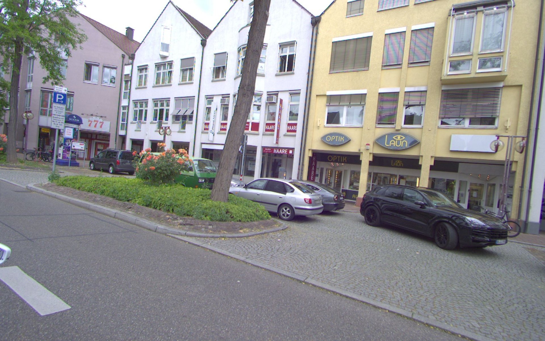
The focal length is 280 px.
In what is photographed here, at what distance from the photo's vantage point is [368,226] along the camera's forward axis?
35.4 feet

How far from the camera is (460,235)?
855cm

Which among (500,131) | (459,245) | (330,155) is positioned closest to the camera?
(459,245)

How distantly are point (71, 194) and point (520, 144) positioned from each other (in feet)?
55.5

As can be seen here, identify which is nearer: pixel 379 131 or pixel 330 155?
pixel 379 131

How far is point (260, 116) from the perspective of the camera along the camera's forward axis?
824 inches

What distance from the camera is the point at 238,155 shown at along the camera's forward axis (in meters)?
8.19

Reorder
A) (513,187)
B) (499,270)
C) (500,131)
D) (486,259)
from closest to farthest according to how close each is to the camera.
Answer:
(499,270) < (486,259) < (500,131) < (513,187)

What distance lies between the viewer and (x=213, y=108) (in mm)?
22729

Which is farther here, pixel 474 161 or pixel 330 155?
pixel 330 155

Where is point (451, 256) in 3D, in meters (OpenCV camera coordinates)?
(4.89, 2.07, 7.72)

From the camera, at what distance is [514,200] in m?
13.2

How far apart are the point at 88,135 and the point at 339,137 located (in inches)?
1257

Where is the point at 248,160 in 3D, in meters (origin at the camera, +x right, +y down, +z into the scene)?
(-2.31, -1.54, 25.95)

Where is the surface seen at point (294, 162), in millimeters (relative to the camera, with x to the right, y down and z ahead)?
(1402, -1039, 19209)

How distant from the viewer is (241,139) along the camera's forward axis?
319 inches

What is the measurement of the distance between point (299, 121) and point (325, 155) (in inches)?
129

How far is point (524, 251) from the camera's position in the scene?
9.41 m

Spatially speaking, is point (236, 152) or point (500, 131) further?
point (500, 131)

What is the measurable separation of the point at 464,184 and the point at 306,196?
12322 millimetres

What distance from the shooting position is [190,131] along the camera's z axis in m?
24.6

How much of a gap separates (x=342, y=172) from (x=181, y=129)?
14.9 meters

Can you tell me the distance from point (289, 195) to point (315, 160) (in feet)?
37.5
